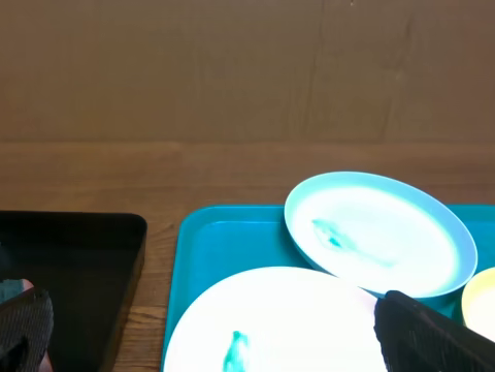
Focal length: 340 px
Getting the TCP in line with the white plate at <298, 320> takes 3 inches right and 6 inches down.
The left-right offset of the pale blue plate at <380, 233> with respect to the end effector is 7 inches right.
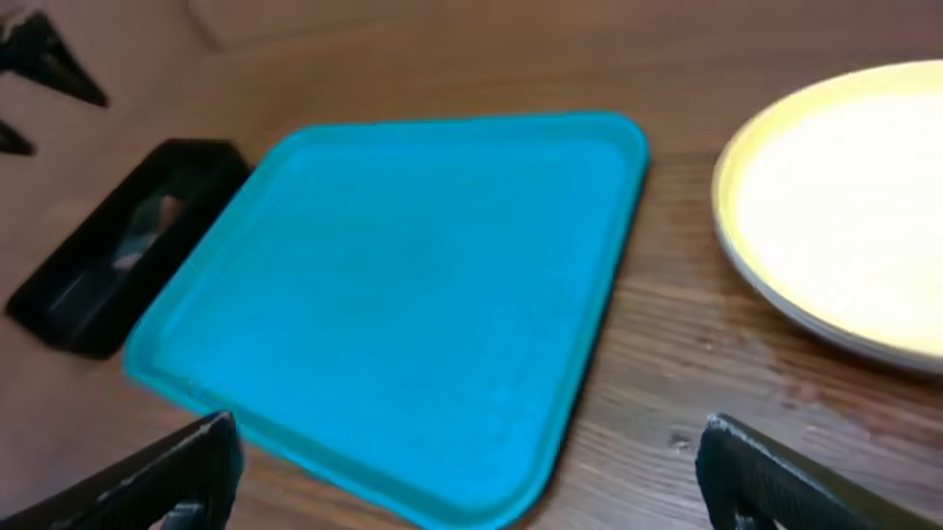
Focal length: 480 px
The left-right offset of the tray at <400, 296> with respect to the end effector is 2 inches left.
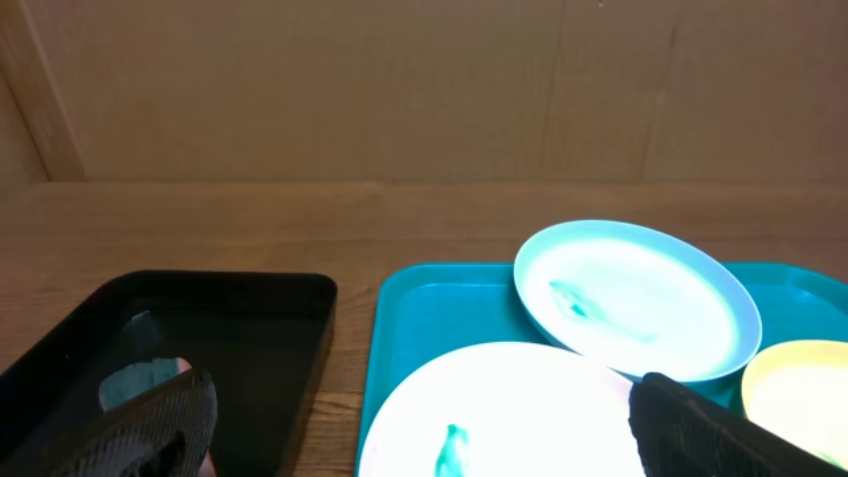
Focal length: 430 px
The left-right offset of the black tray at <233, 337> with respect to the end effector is 6 inches left.
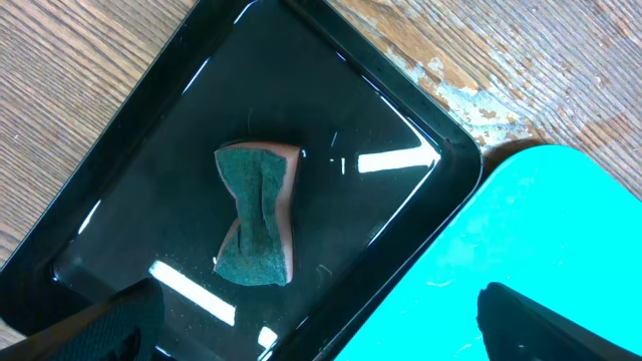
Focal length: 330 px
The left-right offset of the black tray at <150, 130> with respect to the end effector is 5 inches left.
